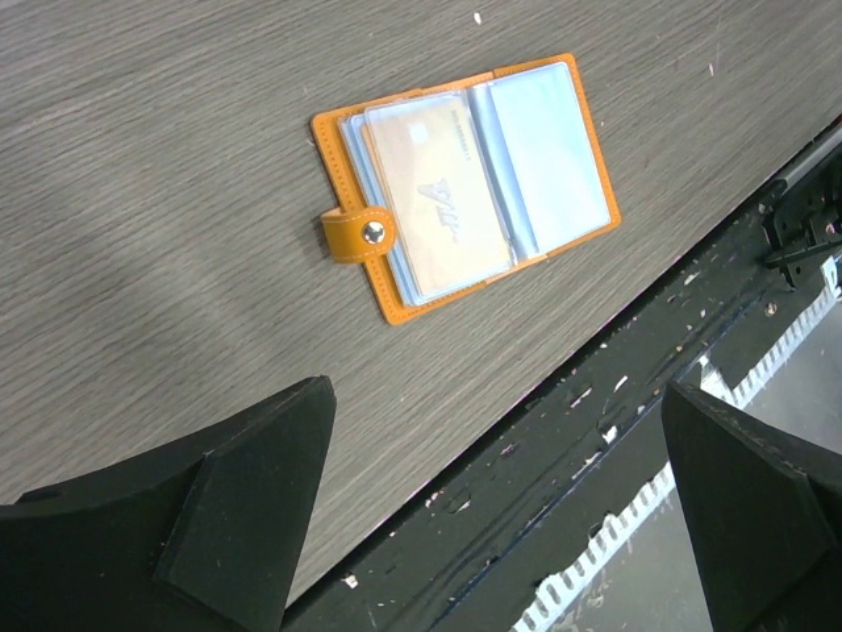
<question>Quick check: width of the card holder at (466,167) (mm)?</question>
<answer>About 100 mm.</answer>
<question>how far between the card holder at (466,167) and the pale gold credit card at (419,134)
Answer in mm.</question>
<answer>They're about 29 mm apart.</answer>
<question>Need depth of the card holder at (466,167) from the camera. Answer in mm.</question>
<answer>287 mm, roughly.</answer>
